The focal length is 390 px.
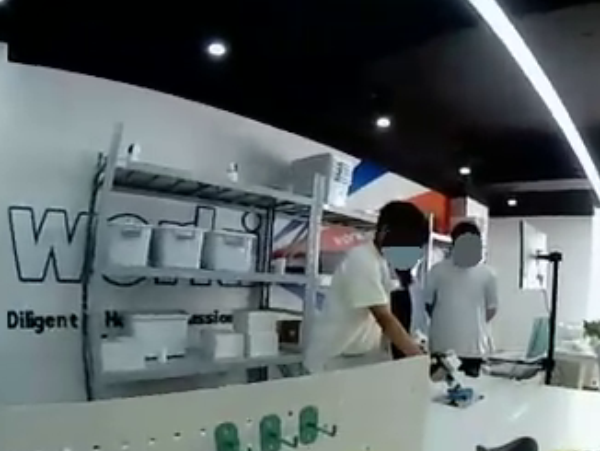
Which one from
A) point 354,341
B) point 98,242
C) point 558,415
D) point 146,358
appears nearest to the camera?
point 558,415

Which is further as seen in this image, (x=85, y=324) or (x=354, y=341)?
(x=85, y=324)

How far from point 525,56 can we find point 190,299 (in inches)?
107.02

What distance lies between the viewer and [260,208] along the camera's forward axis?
3.25m

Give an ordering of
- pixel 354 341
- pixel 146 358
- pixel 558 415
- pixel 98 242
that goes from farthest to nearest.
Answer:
pixel 146 358, pixel 98 242, pixel 354 341, pixel 558 415

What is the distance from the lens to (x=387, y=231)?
5.883ft

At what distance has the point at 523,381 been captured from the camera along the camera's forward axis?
167.4 cm

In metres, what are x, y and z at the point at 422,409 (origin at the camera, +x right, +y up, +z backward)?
(0.178, -0.278, -0.520)

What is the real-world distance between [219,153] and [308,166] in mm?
726

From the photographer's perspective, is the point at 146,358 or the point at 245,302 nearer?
the point at 146,358

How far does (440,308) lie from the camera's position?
2.55 m

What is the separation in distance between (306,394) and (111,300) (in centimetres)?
244.2

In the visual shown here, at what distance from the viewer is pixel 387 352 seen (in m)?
1.83

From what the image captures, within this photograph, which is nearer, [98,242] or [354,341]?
[354,341]

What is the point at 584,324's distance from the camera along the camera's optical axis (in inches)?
119.81

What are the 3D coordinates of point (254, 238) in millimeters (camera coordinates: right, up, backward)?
(-377, -98, -3239)

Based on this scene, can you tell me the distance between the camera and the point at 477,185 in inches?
206.59

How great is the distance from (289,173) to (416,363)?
3.07 metres

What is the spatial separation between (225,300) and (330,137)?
1.83 meters

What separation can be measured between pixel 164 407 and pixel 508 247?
6121 millimetres

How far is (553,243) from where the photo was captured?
16.819 feet

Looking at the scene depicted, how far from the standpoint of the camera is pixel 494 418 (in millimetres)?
1163

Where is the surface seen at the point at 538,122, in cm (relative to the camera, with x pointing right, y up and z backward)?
(228.7, 115.4, -330.6)
